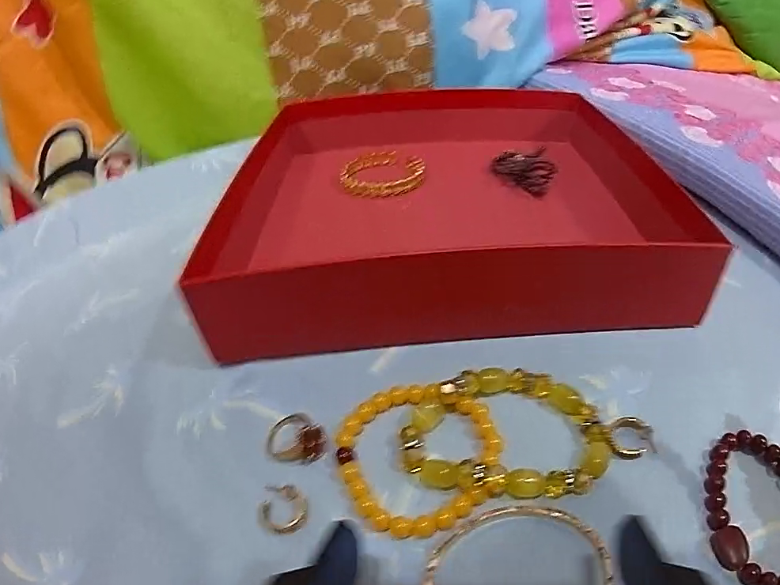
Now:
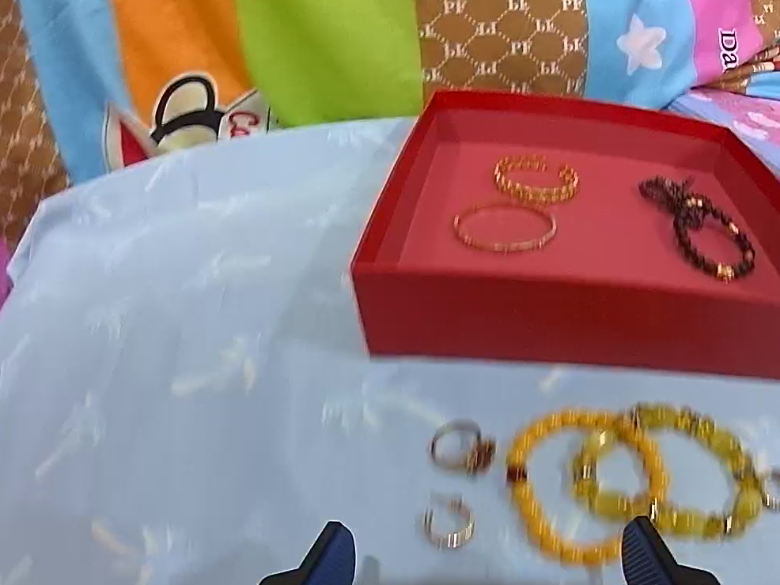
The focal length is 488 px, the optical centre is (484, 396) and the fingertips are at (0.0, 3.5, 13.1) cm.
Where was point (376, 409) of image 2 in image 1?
[222, 414]
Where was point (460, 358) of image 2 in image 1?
[300, 354]
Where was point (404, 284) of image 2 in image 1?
[234, 290]
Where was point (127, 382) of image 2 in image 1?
[22, 424]
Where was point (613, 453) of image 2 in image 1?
[441, 423]
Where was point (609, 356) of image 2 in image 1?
[447, 330]
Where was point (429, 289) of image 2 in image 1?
[258, 291]
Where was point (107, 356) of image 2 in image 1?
[6, 404]
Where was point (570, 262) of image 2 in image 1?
[404, 242]
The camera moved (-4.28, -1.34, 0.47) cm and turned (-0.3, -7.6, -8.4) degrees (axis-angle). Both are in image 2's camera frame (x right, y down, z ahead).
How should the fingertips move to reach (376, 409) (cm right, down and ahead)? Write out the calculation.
Match in image 1: (222, 414)
Lens distortion: too large to triangulate
Estimated depth ≈ 19.8 cm
Right of the camera = (x - centre x) * depth / focal length = (376 - 484) * 19.8 / 488 = -4.4 cm
Down from the camera = (y - centre y) * depth / focal length = (409 - 396) * 19.8 / 488 = 0.5 cm
From the fingertips = (right, down, depth) - fingertips = (-4.4, 0.5, 19.8) - (0.0, 3.5, 13.1) = (-4.4, -3.0, 6.7) cm
If I closed now, would that point be between the fingertips? no
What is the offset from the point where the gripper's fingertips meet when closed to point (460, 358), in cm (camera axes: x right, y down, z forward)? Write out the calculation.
Match in image 1: (300, 354)
Lens distortion: too large to triangulate
Estimated depth ≈ 21.2 cm
Right of the camera = (x - centre x) * depth / focal length = (460 - 484) * 21.2 / 488 = -1.0 cm
Down from the camera = (y - centre y) * depth / focal length = (358 - 396) * 21.2 / 488 = -1.7 cm
From the fingertips = (right, down, depth) - fingertips = (-1.0, -1.7, 21.2) - (0.0, 3.5, 13.1) = (-1.0, -5.2, 8.1) cm
If I closed now, would that point be between the fingertips? no
